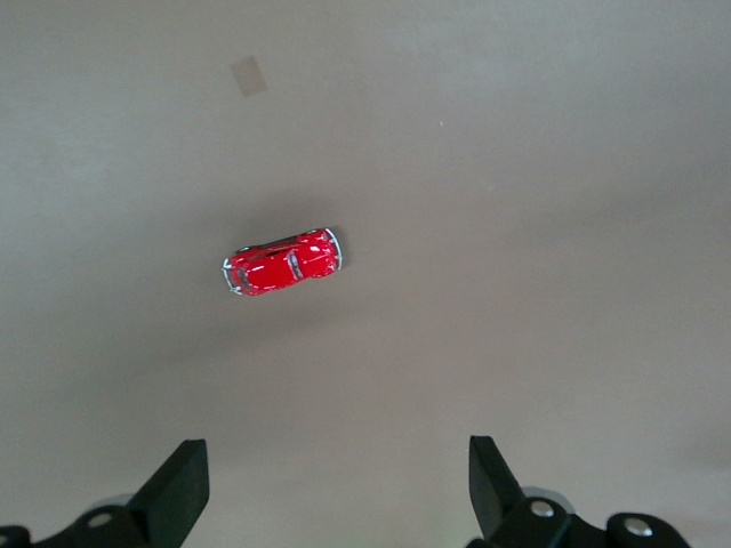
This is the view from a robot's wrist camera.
Please report the distance between the lens and the little car at (283, 262).
[A] 75.5cm [B] 41.8cm

[B] 41.8cm

Tell me the distance between the little car at (283, 262) and the point at (528, 26).
[A] 20.2cm [B] 30.1cm [C] 66.9cm [D] 44.9cm

[B] 30.1cm

The point at (602, 516) nearer to the lens than the point at (673, 144)?
[A] No [B] Yes

[A] No

70cm: is the point at (508, 338) farther than that from the camera?
[A] No [B] Yes

[A] No

Estimate depth: the point at (298, 403).
[A] 51.1cm [B] 11.7cm [C] 24.5cm

[A] 51.1cm

